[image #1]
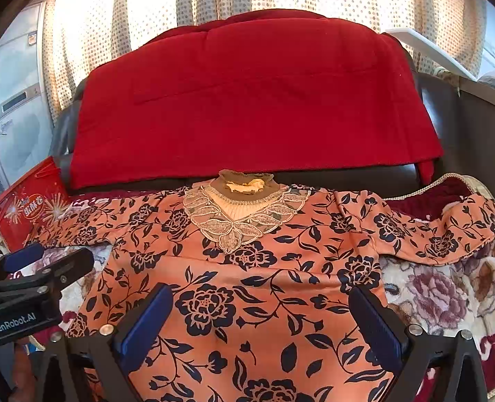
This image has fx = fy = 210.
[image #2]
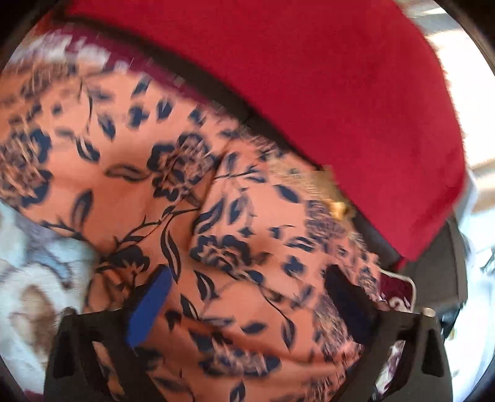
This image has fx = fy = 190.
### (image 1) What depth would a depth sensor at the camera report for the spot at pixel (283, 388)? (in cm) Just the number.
16.0

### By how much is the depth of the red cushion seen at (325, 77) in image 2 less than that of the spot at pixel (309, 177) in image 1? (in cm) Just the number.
31.0

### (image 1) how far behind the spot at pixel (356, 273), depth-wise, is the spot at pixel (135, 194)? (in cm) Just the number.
25.3

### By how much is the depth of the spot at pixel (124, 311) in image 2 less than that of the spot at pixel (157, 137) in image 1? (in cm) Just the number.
51.6

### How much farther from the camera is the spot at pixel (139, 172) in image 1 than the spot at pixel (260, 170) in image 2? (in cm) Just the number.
38.7

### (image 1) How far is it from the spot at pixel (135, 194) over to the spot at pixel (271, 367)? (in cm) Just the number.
51.5

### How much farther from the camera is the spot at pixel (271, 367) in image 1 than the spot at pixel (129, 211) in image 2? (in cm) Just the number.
6.0

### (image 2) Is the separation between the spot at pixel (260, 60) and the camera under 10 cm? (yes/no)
no

